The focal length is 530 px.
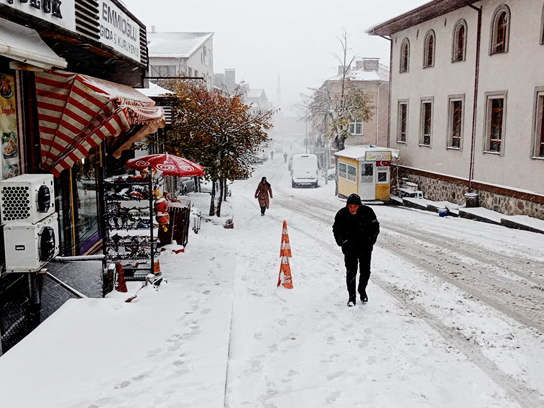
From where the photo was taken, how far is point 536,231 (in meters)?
13.7

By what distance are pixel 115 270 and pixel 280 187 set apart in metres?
32.2

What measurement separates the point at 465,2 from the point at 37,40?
1710 centimetres

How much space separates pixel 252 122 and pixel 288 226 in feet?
15.0

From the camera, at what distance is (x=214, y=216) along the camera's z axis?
60.6 feet

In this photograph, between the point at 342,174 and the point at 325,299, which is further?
the point at 342,174

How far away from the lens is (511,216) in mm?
16050

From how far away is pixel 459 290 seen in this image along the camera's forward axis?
27.3 ft

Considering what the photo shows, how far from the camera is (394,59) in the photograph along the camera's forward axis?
87.7 ft

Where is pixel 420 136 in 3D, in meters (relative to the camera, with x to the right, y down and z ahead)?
(6.82, -3.10, 23.88)

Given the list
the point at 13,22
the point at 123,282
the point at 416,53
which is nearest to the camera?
the point at 13,22

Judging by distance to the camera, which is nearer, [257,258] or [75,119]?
[75,119]

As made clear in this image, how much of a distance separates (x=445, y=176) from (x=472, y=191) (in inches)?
83.0

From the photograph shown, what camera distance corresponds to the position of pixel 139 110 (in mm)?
8521

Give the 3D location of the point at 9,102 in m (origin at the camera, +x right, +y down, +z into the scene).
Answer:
(-3.15, -1.23, 6.53)

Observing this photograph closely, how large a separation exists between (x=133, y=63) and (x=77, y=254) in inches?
186

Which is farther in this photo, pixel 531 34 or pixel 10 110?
pixel 531 34

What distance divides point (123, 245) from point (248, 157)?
36.1ft

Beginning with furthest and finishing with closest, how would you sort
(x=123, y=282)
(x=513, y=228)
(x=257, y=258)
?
(x=513, y=228) → (x=257, y=258) → (x=123, y=282)

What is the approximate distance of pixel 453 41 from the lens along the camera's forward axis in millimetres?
20777

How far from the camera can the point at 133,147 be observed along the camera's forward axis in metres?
16.2

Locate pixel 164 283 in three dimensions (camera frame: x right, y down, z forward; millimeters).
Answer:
(-1651, 1220, 8182)

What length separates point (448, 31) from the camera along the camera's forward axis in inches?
834
